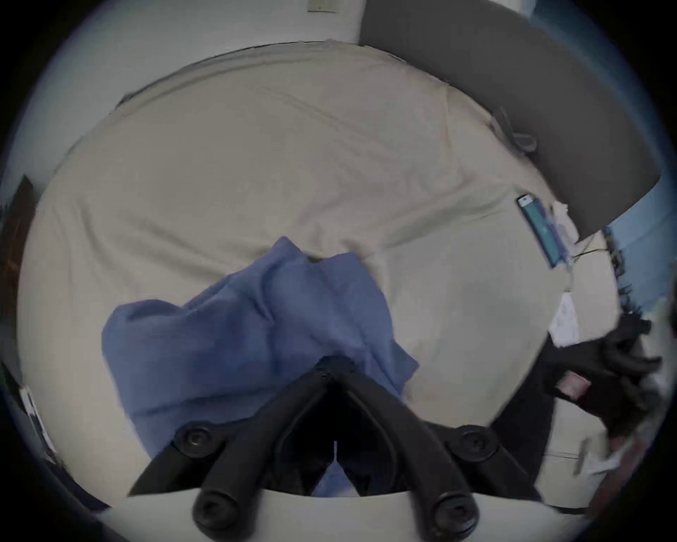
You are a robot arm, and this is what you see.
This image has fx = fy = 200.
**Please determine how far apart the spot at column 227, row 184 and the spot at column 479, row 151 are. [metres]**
0.466 metres

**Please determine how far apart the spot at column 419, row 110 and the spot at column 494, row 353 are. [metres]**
0.468 metres

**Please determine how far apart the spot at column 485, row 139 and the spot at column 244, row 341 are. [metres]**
0.616 metres

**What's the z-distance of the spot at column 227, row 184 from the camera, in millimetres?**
192 millimetres

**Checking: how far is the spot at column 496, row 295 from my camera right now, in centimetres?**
19.3 centimetres

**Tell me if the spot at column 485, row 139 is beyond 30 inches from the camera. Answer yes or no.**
no

